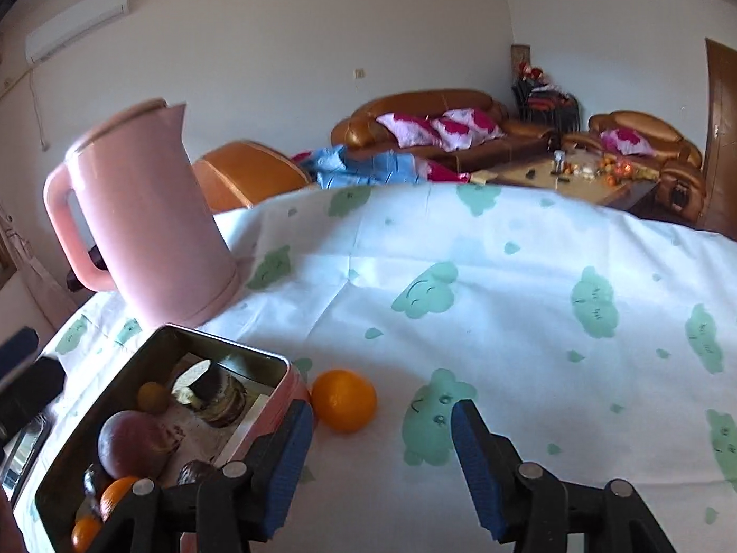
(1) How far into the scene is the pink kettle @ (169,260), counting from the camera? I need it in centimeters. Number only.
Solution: 25.7
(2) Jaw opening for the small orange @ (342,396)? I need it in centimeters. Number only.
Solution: 3.9
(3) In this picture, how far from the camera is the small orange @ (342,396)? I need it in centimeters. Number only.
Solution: 17.6
